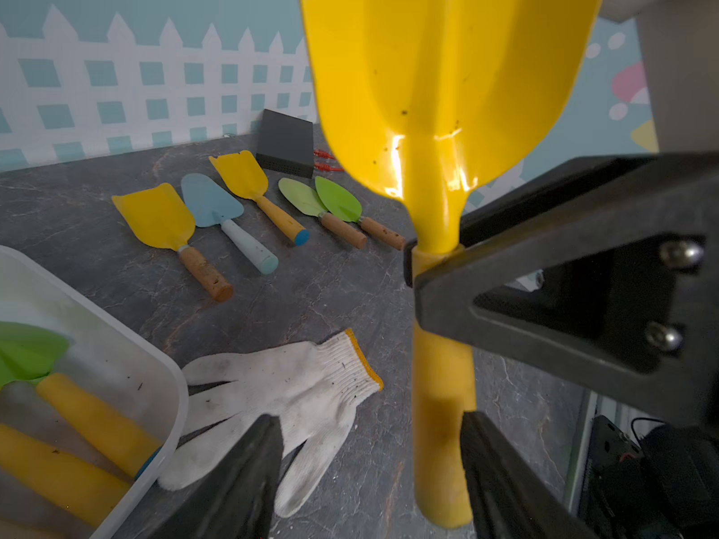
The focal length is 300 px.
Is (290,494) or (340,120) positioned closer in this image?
(340,120)

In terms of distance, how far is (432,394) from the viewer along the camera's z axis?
0.320 ft

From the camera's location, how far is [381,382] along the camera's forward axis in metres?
0.340

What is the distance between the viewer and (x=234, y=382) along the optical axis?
301 mm

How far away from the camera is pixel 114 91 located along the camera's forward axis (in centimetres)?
42.7

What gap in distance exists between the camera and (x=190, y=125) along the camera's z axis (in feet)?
1.751

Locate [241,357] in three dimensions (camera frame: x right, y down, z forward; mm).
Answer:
(-121, 85, 316)

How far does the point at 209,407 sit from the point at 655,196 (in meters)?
0.321

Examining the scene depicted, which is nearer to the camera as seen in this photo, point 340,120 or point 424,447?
point 340,120

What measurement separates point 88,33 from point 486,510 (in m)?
0.577

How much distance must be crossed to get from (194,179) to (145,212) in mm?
86

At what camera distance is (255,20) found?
0.503 metres

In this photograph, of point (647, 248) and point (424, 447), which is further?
point (424, 447)

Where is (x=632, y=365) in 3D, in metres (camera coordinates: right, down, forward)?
(0.072, 0.024, 0.079)

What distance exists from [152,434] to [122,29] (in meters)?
0.463

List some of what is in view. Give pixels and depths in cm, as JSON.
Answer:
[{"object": "table", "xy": [70, 224], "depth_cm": 35.7}]

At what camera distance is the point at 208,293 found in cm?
35.7

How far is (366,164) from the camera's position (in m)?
0.079
